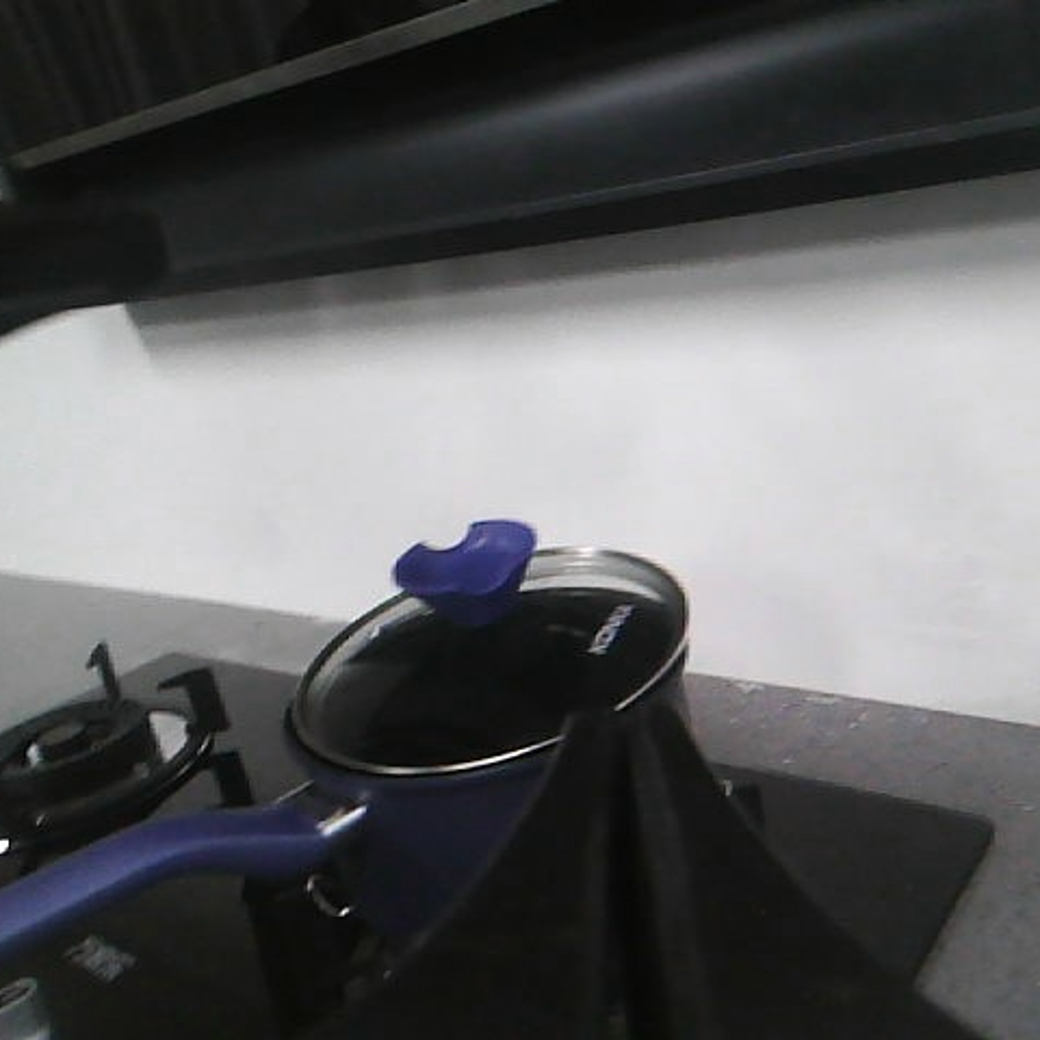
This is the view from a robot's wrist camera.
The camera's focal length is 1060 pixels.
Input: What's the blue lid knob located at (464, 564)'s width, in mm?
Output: 55 millimetres.
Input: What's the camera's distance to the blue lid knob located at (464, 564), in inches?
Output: 17.0 inches.
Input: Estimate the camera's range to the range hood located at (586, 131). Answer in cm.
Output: 58.9 centimetres.
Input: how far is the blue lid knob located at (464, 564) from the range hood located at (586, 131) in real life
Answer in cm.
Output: 28.2 centimetres.
